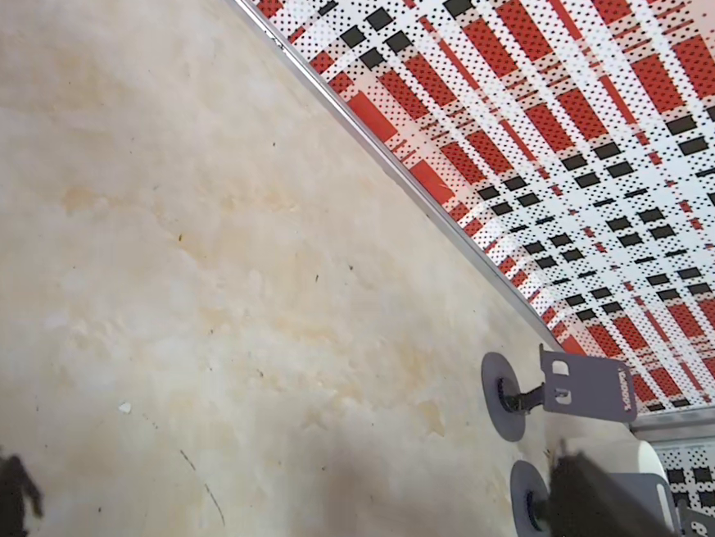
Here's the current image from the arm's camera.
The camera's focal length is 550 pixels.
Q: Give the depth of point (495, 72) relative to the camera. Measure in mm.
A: The camera sees point (495, 72) at a depth of 553 mm.
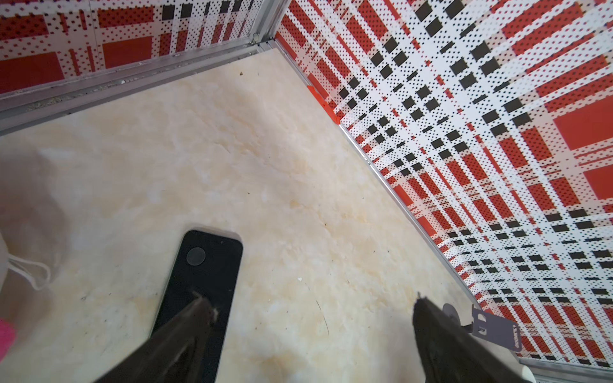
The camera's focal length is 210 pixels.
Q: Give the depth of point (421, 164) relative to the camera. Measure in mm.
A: The camera sees point (421, 164) at a depth of 539 mm.
